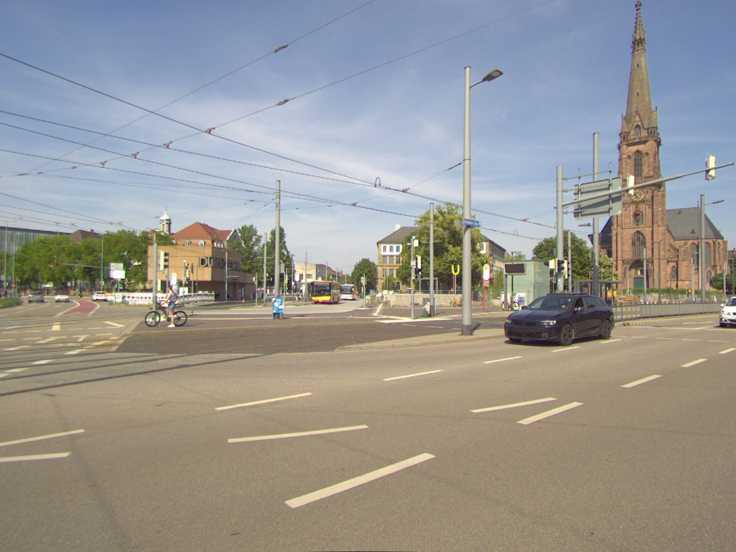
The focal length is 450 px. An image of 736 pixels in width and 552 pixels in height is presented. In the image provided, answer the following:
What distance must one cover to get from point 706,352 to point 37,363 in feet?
48.3

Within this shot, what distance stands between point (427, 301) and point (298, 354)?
20.7m

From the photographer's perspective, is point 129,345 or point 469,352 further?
point 129,345

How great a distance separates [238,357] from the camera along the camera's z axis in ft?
33.9

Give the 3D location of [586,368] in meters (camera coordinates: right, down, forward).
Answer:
(4.01, 1.64, 8.35)

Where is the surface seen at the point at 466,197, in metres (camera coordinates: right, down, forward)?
(3.39, -2.62, 15.70)

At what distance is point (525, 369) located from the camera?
836 cm

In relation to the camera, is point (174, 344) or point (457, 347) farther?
point (174, 344)

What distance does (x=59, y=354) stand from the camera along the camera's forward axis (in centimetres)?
1049

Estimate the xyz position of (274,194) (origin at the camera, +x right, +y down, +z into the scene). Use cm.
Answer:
(-543, -454, 2631)

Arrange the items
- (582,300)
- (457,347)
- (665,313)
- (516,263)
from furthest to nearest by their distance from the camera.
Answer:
(516,263), (665,313), (582,300), (457,347)

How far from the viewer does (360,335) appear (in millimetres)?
15503

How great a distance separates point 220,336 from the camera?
14.8 m

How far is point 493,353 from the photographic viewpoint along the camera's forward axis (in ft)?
34.6

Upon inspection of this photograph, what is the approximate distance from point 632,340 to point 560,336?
1.92 m

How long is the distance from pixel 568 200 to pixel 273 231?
15517 millimetres

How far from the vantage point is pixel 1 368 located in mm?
8736

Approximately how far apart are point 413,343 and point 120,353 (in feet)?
24.3

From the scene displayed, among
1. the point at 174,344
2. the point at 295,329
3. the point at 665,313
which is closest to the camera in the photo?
the point at 174,344

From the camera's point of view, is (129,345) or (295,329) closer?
(129,345)

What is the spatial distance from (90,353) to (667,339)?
1543 centimetres

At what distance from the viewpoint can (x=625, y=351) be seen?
1089 cm

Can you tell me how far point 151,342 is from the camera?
13.0 metres
